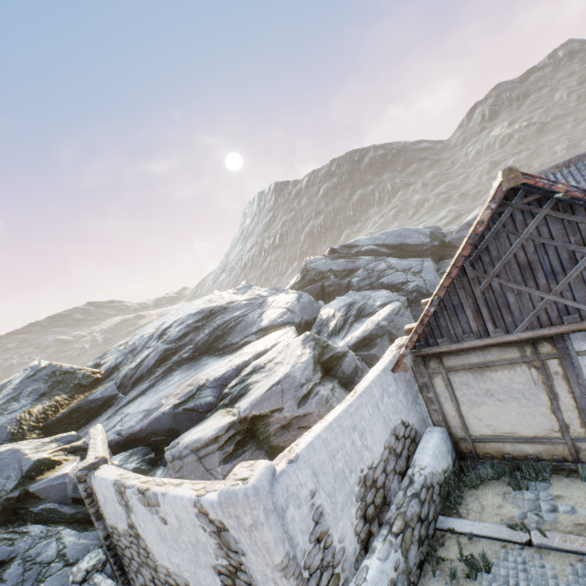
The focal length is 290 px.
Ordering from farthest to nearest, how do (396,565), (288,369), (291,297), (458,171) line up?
1. (458,171)
2. (291,297)
3. (288,369)
4. (396,565)

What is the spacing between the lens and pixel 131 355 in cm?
1923

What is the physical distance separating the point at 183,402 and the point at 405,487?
910 cm

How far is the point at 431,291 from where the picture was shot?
66.2ft

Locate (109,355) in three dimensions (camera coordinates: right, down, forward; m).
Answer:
(-13.62, 4.65, 21.73)

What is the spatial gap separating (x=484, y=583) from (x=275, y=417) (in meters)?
5.61

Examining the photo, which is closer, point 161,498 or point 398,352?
point 161,498

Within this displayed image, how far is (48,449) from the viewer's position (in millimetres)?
10070

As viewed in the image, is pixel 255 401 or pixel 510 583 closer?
pixel 510 583

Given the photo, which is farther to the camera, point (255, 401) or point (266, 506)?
point (255, 401)

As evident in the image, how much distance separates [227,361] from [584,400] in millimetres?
12932

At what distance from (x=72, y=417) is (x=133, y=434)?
5.00 meters

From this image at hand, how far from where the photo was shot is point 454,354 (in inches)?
261

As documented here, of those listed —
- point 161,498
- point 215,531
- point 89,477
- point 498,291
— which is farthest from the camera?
point 89,477

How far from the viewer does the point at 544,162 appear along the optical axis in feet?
181

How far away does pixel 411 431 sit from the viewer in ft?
23.0

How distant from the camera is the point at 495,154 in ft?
234

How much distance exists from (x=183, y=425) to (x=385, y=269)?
17.7m

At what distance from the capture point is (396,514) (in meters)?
5.46

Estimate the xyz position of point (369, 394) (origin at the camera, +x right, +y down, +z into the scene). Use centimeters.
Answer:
(164, 217, 627)

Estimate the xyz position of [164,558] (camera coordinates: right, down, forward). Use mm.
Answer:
(-2574, 5304, 5863)

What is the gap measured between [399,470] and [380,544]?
1589mm

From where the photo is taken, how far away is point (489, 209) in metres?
4.91
